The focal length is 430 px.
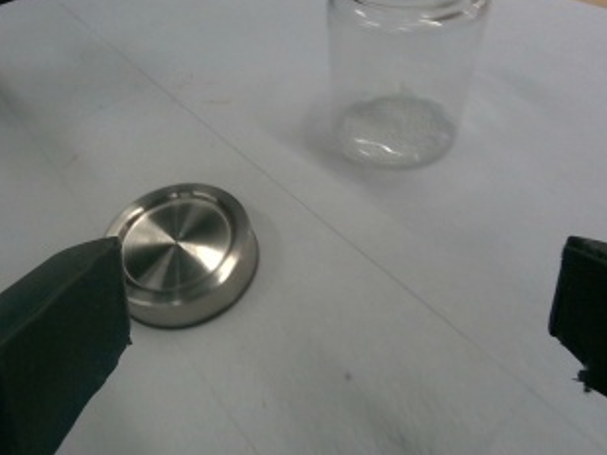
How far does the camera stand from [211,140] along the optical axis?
0.888ft

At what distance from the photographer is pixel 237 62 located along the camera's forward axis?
327mm

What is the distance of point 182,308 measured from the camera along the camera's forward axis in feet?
0.596

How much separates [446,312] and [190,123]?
0.200m

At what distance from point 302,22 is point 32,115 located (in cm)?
22.2

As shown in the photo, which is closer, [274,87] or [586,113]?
[586,113]

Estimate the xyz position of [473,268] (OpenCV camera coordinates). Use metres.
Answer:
(0.079, 0.019, 0.199)

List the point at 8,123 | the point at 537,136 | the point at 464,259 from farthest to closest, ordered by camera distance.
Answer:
the point at 8,123 → the point at 537,136 → the point at 464,259

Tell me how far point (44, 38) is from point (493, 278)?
413 millimetres

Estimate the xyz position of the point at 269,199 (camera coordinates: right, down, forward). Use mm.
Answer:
(-19, -15, 236)

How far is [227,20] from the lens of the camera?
0.370 metres

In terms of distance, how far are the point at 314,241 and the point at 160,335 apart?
3.33 inches

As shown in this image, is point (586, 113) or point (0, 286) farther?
point (586, 113)

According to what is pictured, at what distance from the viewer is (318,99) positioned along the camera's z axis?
29.0 cm

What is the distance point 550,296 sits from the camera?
0.187 metres

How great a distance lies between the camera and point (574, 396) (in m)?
0.161

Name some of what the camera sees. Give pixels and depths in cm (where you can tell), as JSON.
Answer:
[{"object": "jar", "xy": [404, 73]}, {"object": "lid", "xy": [184, 251], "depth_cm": 19.7}]

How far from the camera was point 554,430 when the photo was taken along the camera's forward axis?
0.155m
